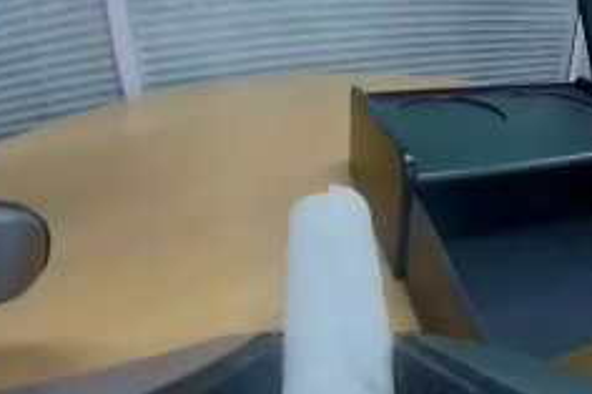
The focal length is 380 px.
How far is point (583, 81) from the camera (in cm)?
32.7
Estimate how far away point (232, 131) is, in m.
0.43
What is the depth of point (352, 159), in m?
0.32
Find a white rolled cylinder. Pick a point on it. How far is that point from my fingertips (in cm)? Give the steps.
Where the fingertips would meet: at (309, 332), depth ≈ 10.7 cm
White rolled cylinder: at (339, 314), depth ≈ 11.2 cm
Ahead = object depth − fingertip depth = 11.2 − 10.7 = 0.5 cm
Right of the fingertips ≈ 0.9 cm
Down from the fingertips ≈ -0.3 cm
Straight-line distance = √(ahead² + right² + down²) = √(0.5² + 0.9² + (-0.3)²) = 1.1 cm
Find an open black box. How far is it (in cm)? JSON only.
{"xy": [590, 224], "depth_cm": 23.9}
